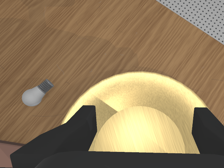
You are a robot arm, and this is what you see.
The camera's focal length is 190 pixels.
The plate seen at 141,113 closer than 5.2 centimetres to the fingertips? no
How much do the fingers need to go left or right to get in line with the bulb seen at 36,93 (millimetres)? 134 millimetres left or so.
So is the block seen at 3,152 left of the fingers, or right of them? Looks like left.
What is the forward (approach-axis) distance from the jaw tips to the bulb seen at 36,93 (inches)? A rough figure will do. Approx. 4 inches.
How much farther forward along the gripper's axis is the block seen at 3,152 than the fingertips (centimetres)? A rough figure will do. Something like 6 centimetres.
